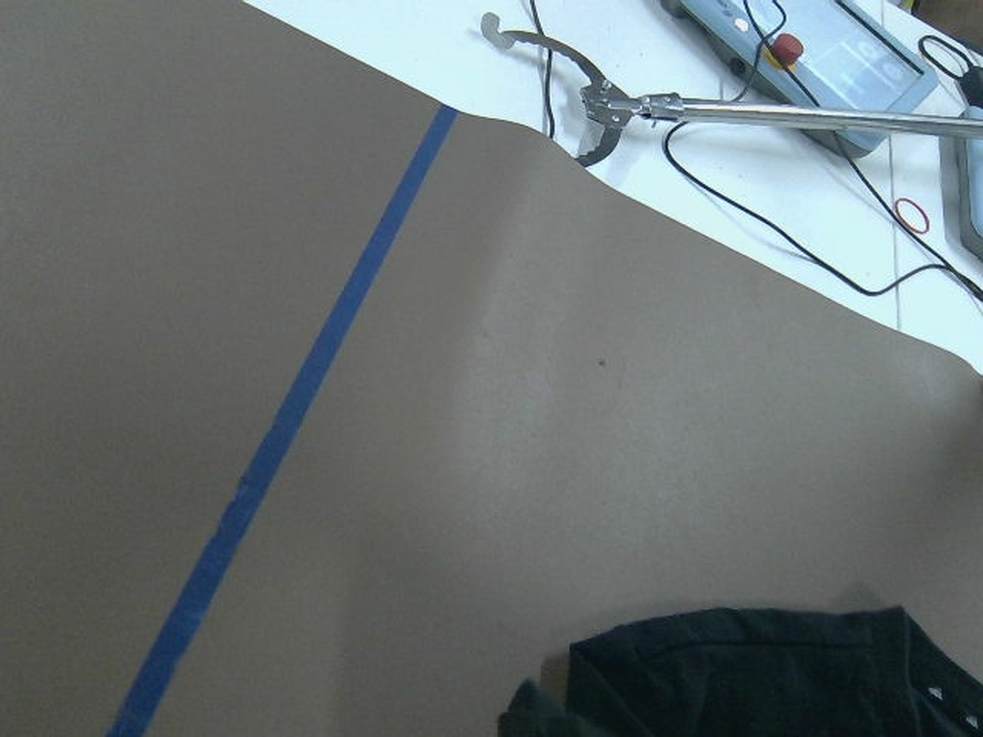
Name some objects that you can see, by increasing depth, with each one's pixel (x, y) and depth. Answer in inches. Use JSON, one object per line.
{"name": "black cloth", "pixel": [711, 673], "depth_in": 11.5}
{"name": "metal clamp", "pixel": [605, 103], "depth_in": 22.6}

